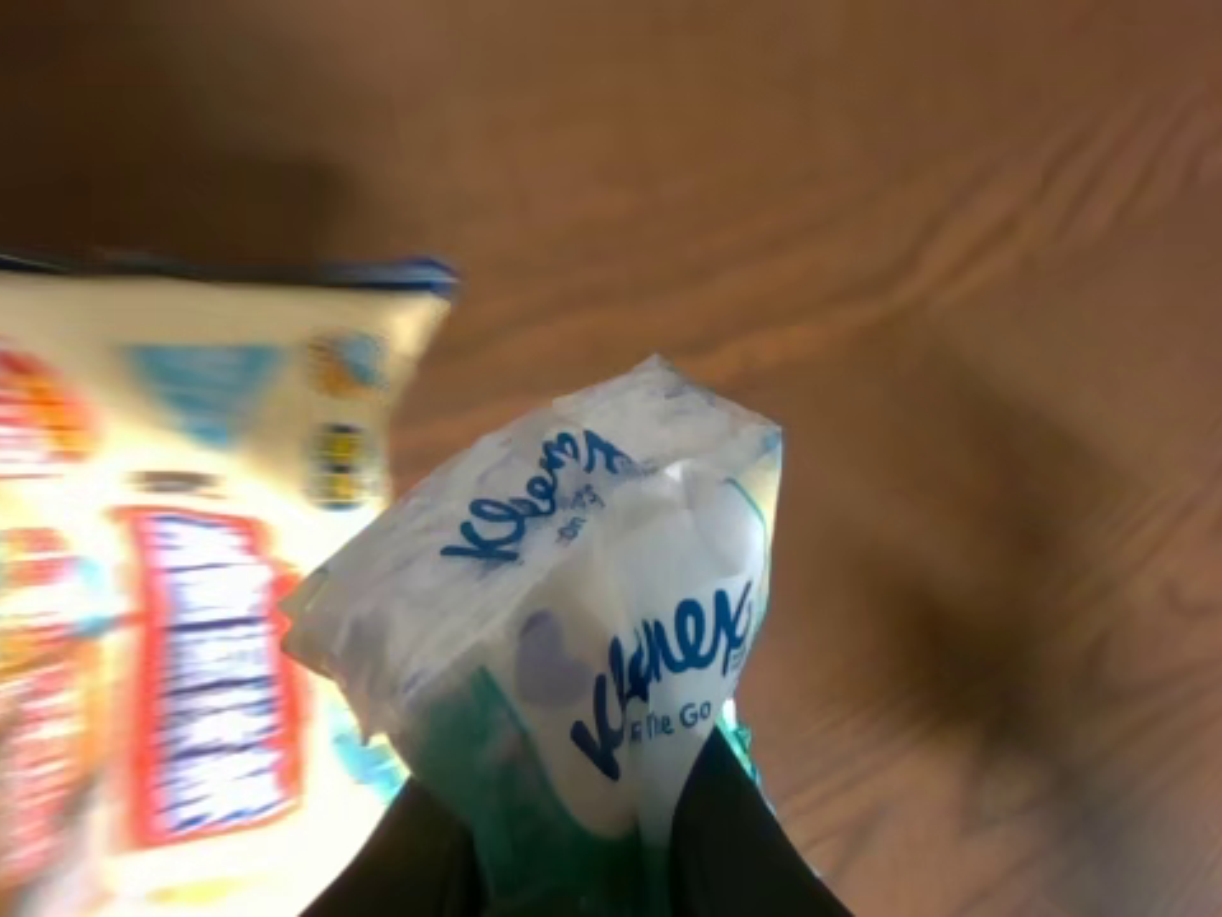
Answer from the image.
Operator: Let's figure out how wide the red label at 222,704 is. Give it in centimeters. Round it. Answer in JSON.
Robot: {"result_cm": 4}
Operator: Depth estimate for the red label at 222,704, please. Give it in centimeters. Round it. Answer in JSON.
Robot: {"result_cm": 19}
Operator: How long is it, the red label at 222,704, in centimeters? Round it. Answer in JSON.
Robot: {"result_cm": 7}
